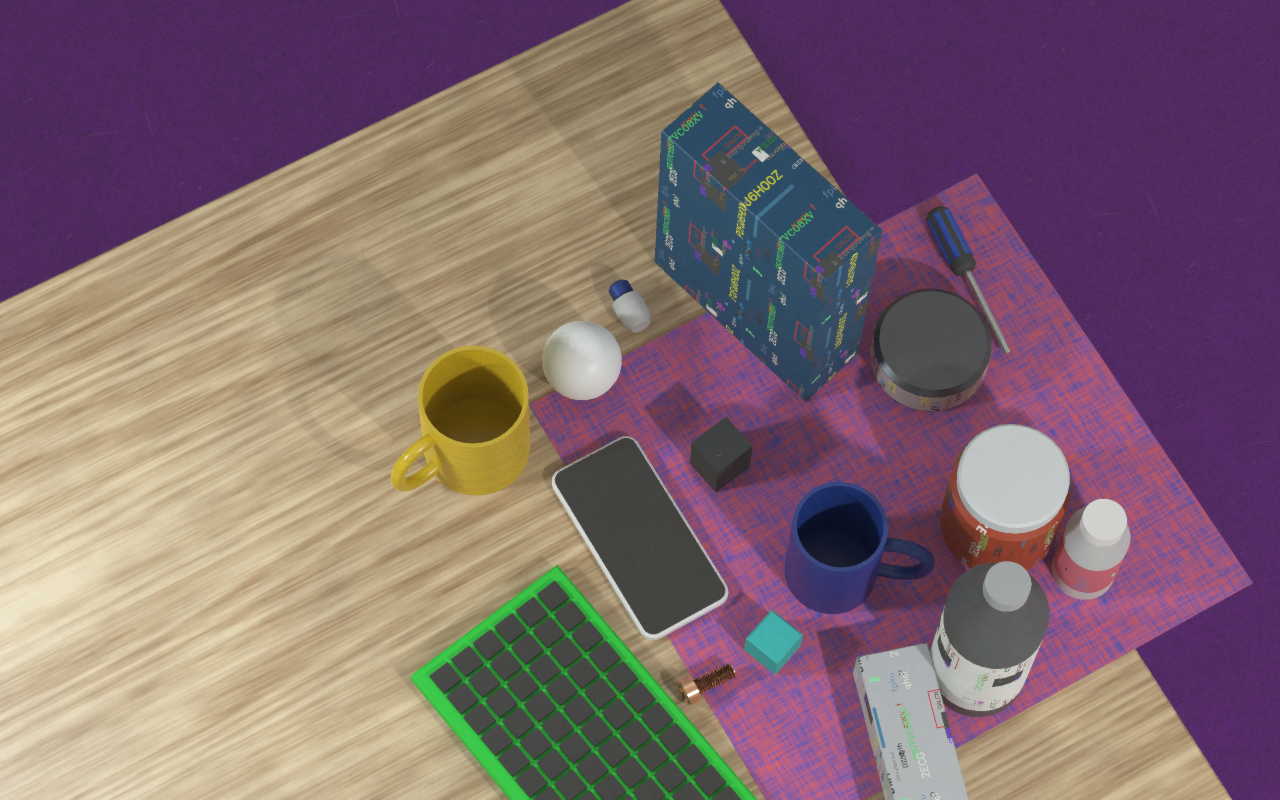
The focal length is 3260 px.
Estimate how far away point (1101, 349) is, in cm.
325.8
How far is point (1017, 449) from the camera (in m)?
2.23
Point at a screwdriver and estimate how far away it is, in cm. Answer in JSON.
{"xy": [961, 261], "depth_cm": 237.4}
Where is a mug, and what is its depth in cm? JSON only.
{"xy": [844, 549], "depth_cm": 230.3}
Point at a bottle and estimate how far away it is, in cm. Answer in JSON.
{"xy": [988, 638], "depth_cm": 213.4}
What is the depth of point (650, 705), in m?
2.25
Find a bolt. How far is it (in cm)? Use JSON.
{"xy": [704, 683], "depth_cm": 225.3}
